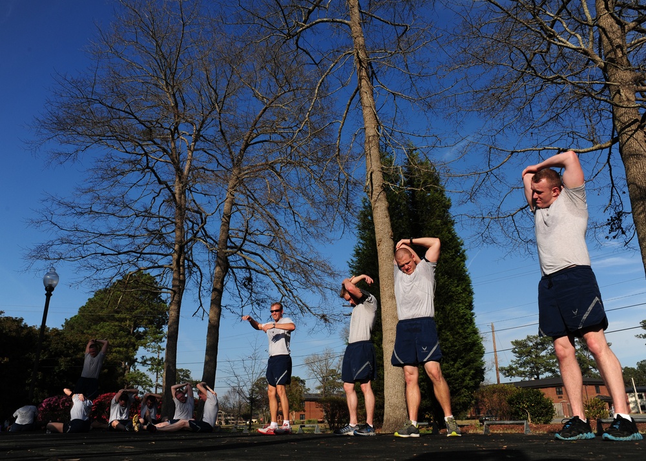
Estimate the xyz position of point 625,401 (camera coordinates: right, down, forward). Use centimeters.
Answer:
(220, 124, 341)

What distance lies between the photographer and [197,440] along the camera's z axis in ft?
16.1

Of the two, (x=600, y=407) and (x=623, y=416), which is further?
(x=600, y=407)

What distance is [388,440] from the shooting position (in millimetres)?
4566

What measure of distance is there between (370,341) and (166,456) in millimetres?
3440

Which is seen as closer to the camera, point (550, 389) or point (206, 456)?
point (206, 456)

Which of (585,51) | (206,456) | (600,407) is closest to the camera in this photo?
(206,456)

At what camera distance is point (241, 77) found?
46.6 ft

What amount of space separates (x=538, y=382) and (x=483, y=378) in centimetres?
4093

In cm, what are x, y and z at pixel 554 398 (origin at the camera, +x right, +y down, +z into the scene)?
(2226, 1618, 4506)

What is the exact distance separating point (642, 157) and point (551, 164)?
188 inches

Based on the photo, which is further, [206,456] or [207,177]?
[207,177]

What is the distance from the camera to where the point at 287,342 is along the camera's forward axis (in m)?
7.12

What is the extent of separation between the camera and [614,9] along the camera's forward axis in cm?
773

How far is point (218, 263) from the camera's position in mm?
14406

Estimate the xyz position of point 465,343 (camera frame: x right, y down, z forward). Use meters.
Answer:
(3.88, 3.07, 12.77)

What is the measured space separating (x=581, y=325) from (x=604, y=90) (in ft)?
18.0

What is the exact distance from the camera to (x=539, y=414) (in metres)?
13.3

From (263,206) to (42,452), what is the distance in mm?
10459

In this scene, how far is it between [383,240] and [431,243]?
3.31 metres

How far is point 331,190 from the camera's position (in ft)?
34.9

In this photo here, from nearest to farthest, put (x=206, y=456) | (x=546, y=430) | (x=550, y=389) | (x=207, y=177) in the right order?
(x=206, y=456), (x=546, y=430), (x=207, y=177), (x=550, y=389)

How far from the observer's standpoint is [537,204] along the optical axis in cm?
404
